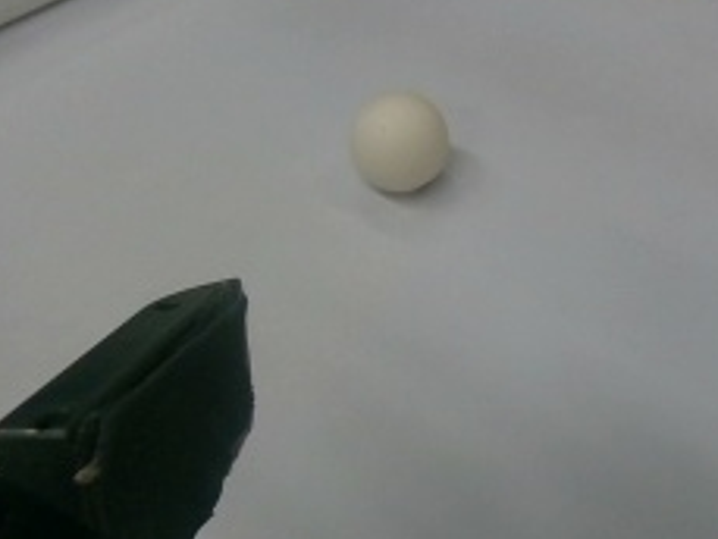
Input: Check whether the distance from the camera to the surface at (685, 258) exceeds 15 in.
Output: no
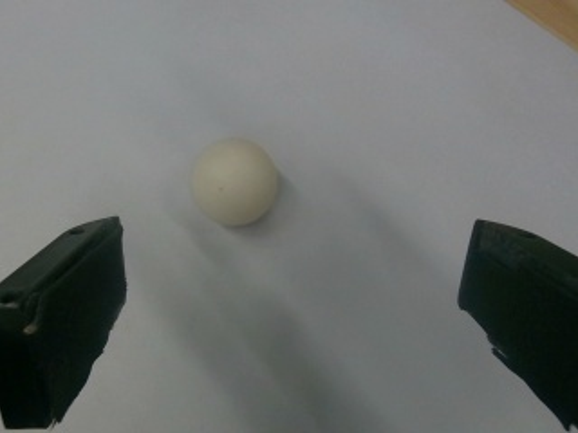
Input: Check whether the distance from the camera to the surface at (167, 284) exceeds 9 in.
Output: no
